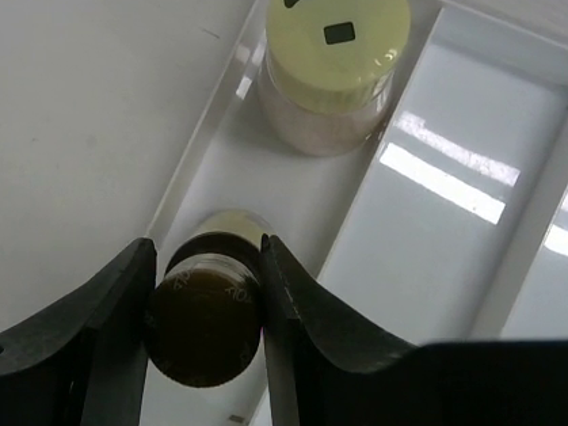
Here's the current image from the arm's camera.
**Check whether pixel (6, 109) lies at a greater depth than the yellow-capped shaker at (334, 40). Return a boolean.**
True

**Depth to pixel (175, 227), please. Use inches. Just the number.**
10.8

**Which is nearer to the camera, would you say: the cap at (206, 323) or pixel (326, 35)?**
cap at (206, 323)

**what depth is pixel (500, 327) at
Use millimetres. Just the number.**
258

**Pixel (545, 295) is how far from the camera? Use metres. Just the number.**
0.274

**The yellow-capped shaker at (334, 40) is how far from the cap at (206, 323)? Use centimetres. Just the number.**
10.0

